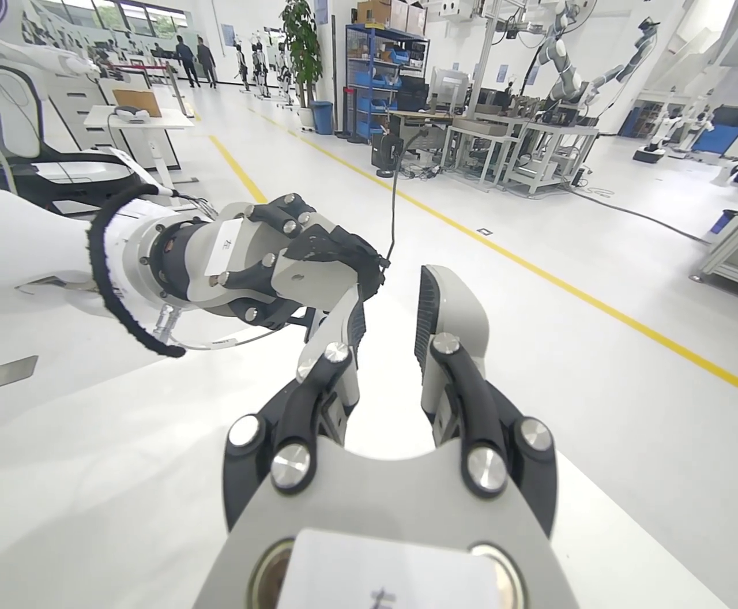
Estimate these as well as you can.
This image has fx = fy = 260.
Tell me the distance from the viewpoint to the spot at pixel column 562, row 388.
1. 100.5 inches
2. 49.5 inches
2
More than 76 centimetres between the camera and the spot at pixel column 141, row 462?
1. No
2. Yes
1
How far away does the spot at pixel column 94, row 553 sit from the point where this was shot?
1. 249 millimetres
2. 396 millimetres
1
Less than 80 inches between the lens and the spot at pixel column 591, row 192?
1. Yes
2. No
2
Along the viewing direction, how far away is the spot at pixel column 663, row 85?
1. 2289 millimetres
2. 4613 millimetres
2
